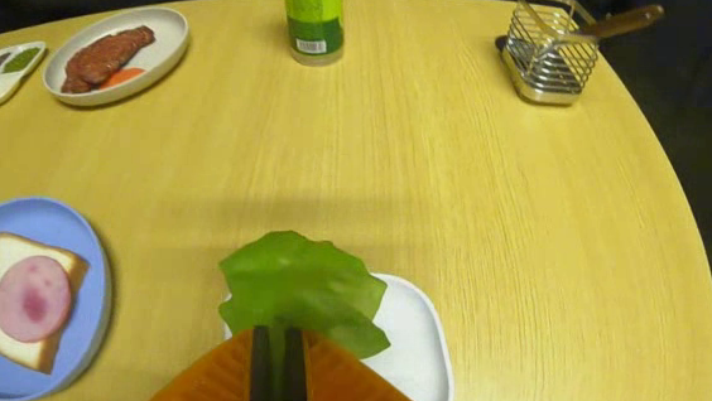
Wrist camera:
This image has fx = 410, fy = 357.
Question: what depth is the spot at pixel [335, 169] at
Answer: Roughly 13.4 inches from the viewpoint.

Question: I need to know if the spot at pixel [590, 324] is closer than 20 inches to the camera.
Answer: yep

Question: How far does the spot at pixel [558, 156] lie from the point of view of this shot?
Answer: Its depth is about 14.1 inches.

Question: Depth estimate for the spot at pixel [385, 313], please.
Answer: 10.3 inches from the camera.

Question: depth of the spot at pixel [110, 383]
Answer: Estimated at 8.6 inches.

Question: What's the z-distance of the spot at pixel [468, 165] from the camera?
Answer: It's roughly 13.7 inches from the lens.

